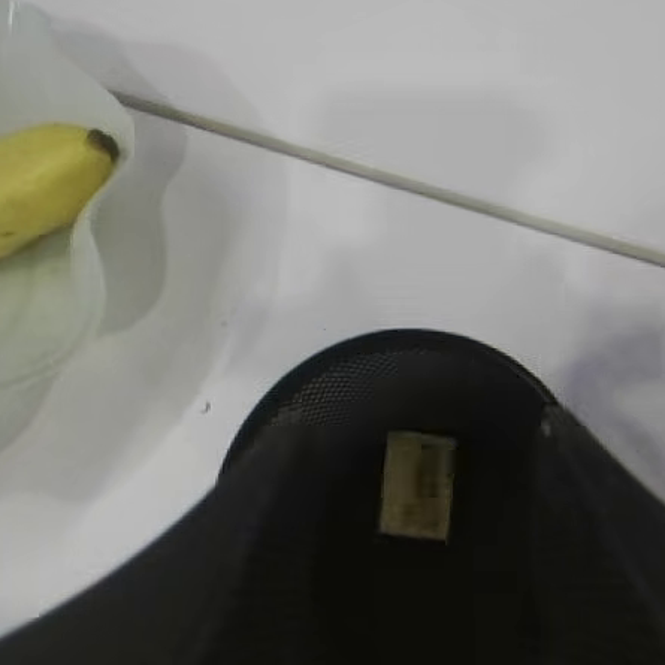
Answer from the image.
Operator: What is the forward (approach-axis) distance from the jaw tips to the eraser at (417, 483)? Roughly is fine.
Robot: 9 cm
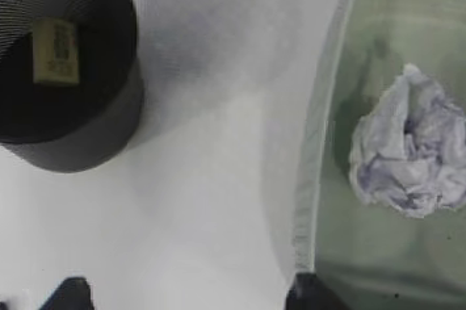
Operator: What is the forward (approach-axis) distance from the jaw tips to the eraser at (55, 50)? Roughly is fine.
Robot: 22 cm
